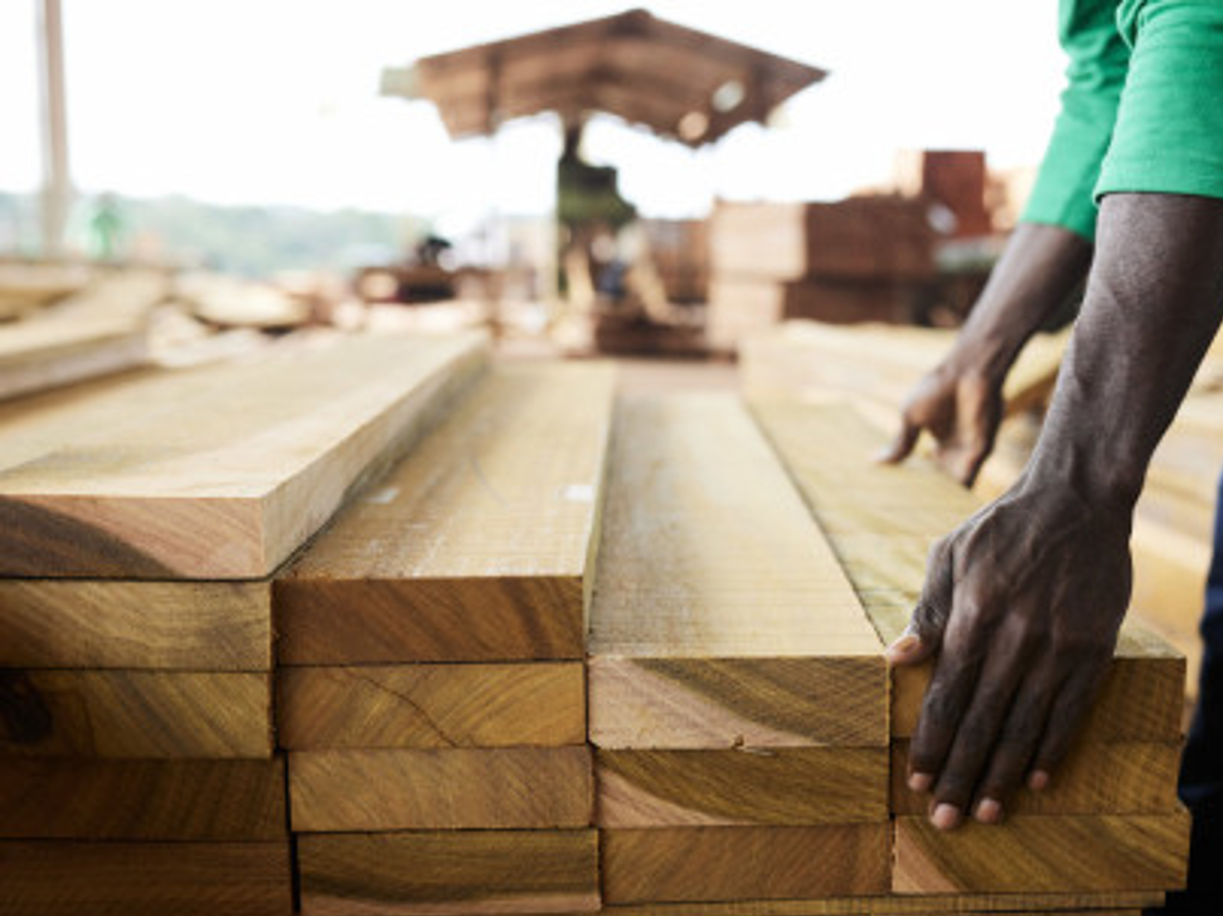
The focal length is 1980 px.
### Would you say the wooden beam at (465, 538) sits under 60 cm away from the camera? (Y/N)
N

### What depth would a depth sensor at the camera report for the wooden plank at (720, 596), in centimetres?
Around 126.9 cm

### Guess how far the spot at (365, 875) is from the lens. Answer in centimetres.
Around 117.1 cm

